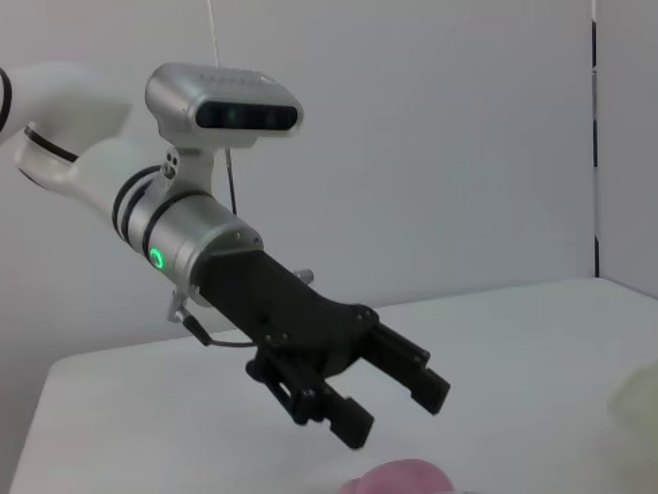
So which is further, the point at <248, 154> or the point at <447, 361>? the point at <248, 154>
So which is further, the point at <0, 216> or the point at <180, 463>? the point at <0, 216>
I'd like to know the distance between the point at <257, 225> and the point at <14, 172>. Round it. 24 cm
Let me know the depth of the point at <641, 132>. Round it. 81 cm
From where this photo was taken, how far away is the point at <14, 172>? Round it. 79 cm
Range to the point at <257, 225>? Round it. 85 cm
The point at <248, 154> is how far from the point at <447, 361>? Round it. 29 cm
